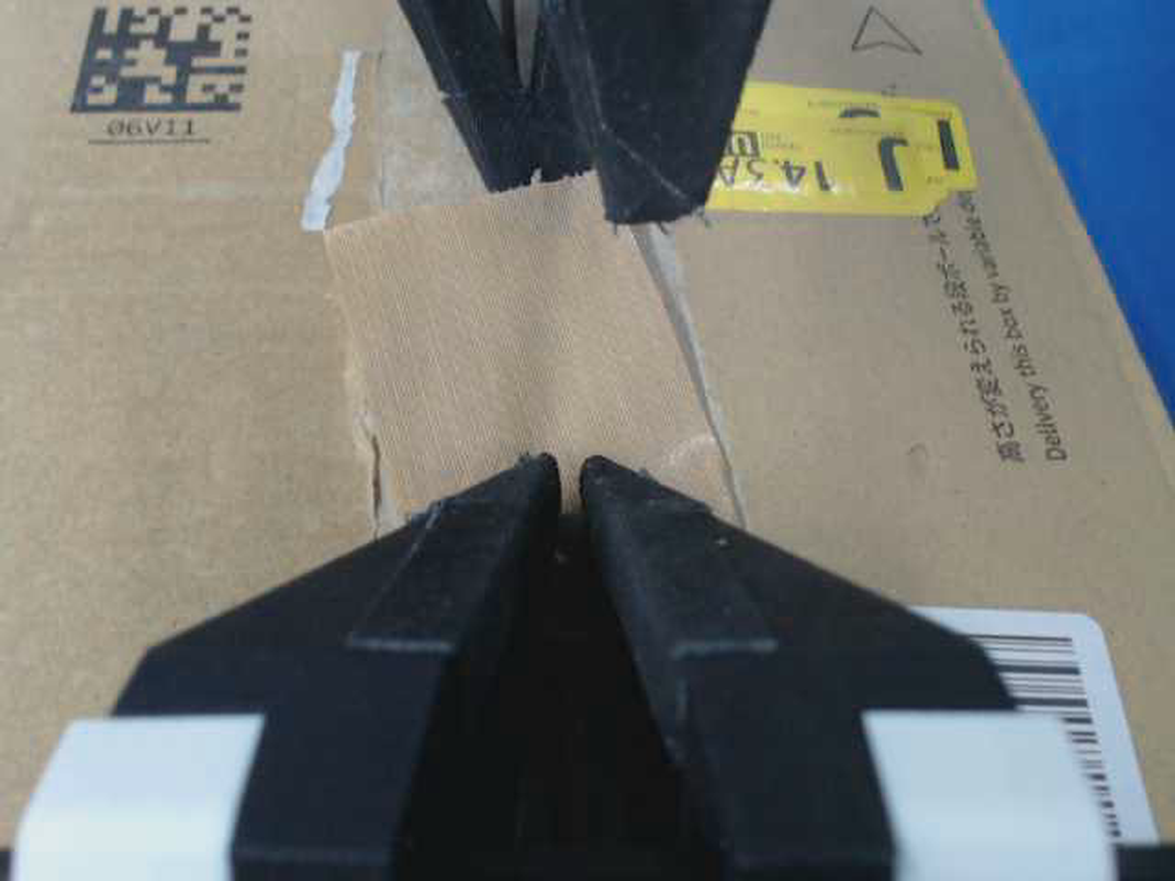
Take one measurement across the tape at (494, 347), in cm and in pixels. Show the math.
Actual span ≈ 5.0 cm
Opposite edges: (366, 408), (676, 337)
Span in the image = sqrt((676 - 366)^2 + (408 - 337)^2) = 318 px
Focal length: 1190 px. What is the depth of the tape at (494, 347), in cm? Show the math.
Distance from the camera = focal length * actual span / span in the image = 1190 * 5.0 / 318 = 18.7 cm
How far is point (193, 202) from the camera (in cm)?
20.0
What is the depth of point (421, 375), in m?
0.180
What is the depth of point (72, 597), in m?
0.161
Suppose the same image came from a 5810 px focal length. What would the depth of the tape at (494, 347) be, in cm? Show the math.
Distance from the camera = focal length * actual span / span in the image = 5810 * 5.0 / 318 = 91.4 cm
